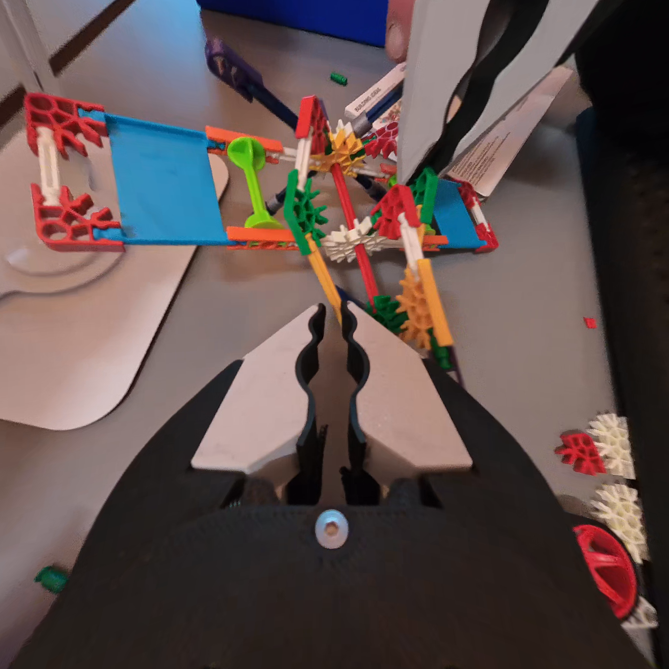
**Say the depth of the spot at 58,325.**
I'd say 174 millimetres.

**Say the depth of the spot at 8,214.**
I'd say 195 millimetres.

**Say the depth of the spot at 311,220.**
I'd say 140 millimetres.

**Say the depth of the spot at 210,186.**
I'd say 133 millimetres.

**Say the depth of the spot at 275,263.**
I'd say 208 millimetres.

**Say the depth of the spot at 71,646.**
I'd say 38 millimetres.

